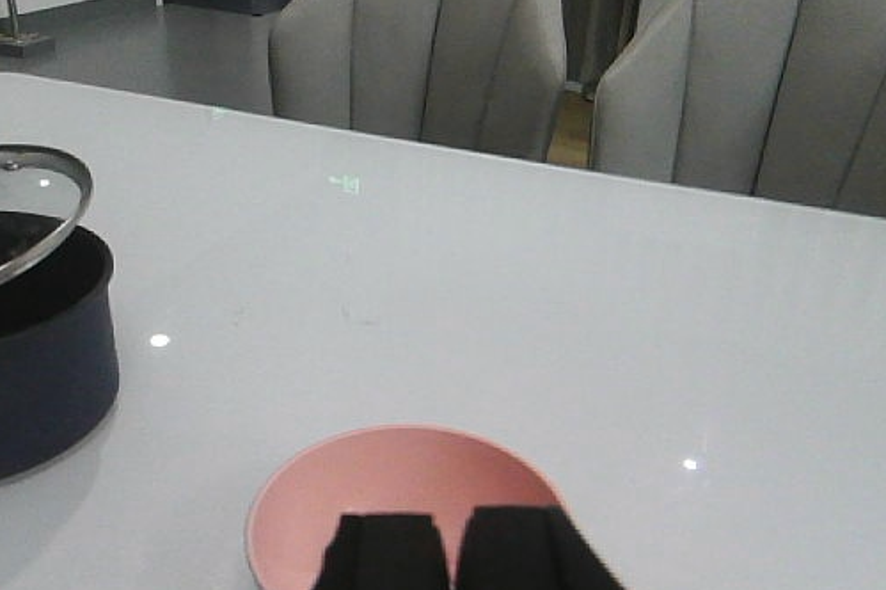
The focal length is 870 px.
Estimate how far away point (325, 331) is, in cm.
60.9
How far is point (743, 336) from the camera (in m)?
0.636
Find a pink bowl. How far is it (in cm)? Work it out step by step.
Pixel: (443, 473)
Edges: (247, 549), (527, 464)
Size in the image = √((527 − 247)² + (549 − 464)²) = 293 px
True size ≈ 13.6 cm
Depth = focal length × true size / size in the image = 870 × 13.6 / 293 = 40.4 cm
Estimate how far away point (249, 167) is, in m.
0.873
